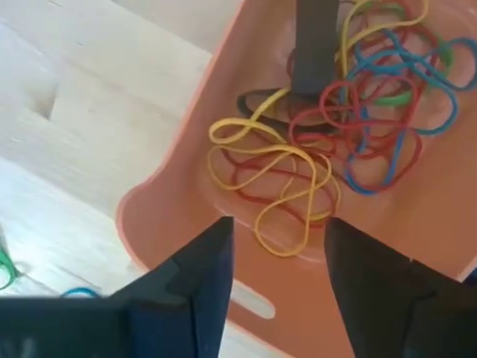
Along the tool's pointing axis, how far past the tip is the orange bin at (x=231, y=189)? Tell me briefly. Close to 10.7 centimeters.
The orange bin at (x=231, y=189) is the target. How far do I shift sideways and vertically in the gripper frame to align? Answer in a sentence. Move the gripper 2.4 centimeters to the left and 3.0 centimeters down.
